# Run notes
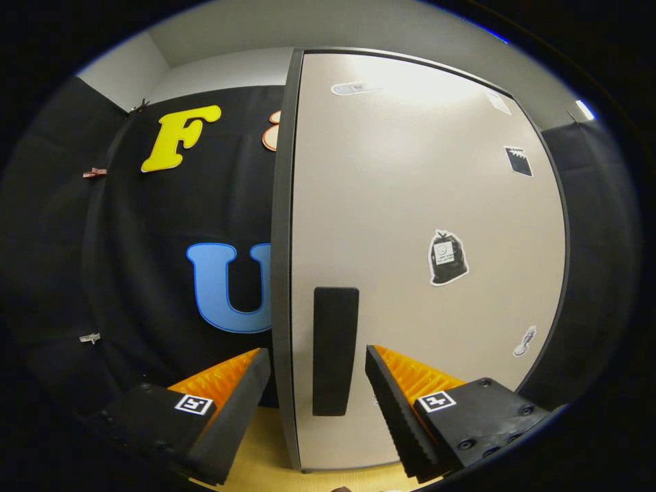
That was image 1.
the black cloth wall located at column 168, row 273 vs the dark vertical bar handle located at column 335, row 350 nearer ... the dark vertical bar handle
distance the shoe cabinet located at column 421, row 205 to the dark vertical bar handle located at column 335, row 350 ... 162 millimeters
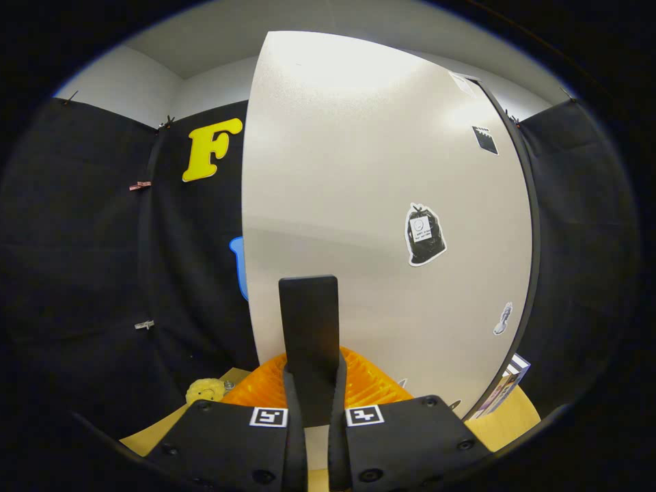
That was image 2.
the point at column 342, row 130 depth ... 151 millimeters
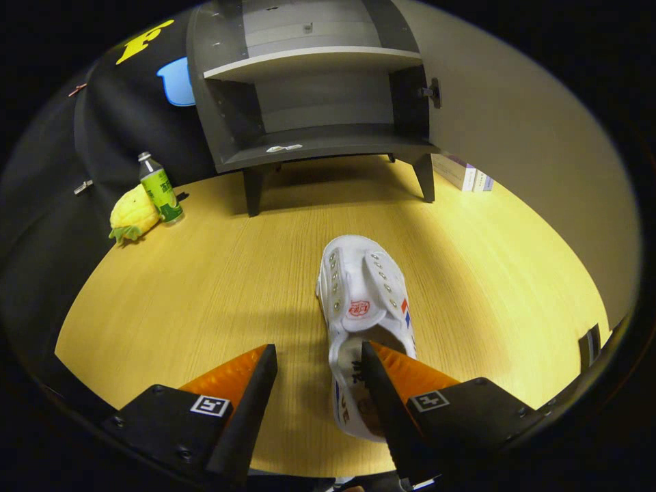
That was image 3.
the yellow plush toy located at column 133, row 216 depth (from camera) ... 379 millimeters
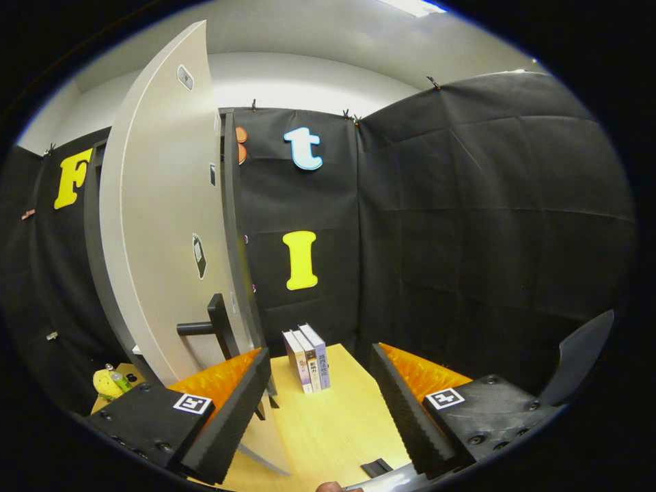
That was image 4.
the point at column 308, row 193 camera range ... 1059 millimeters
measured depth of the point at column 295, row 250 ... 1053 millimeters
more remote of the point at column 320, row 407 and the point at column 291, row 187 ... the point at column 291, row 187
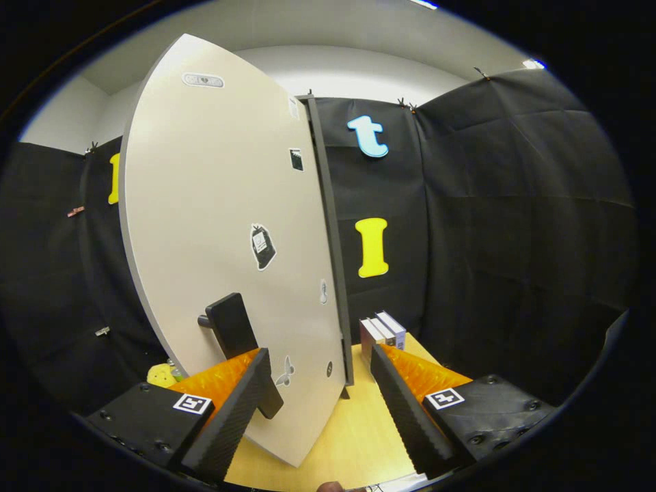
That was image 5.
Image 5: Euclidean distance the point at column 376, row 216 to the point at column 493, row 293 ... 788 millimeters
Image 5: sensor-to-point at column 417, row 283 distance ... 1264 millimeters
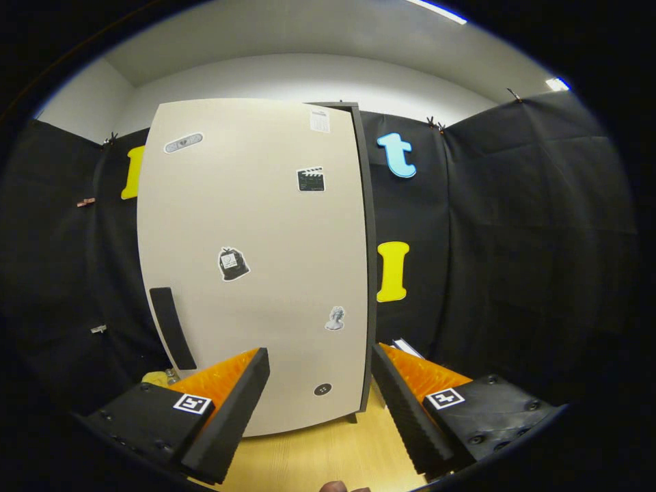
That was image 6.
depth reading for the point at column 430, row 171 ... 1131 millimeters
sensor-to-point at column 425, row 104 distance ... 1118 millimeters
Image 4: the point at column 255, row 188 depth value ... 952 millimeters
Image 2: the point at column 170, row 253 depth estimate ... 496 millimeters
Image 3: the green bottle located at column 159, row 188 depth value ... 372 millimeters
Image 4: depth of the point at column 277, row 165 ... 979 millimeters
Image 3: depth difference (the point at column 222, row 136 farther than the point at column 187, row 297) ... 51 millimeters
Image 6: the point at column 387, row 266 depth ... 1105 millimeters
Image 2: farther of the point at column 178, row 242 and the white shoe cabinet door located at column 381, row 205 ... the point at column 178, row 242
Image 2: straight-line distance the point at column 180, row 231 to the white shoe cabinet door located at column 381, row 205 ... 559 millimeters
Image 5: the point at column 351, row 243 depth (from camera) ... 1151 millimeters
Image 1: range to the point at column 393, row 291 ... 182 millimeters
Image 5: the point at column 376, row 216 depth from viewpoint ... 1162 millimeters
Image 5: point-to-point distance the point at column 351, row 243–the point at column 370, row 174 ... 439 millimeters
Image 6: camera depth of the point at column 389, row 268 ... 1108 millimeters
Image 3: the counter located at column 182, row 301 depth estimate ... 242 millimeters
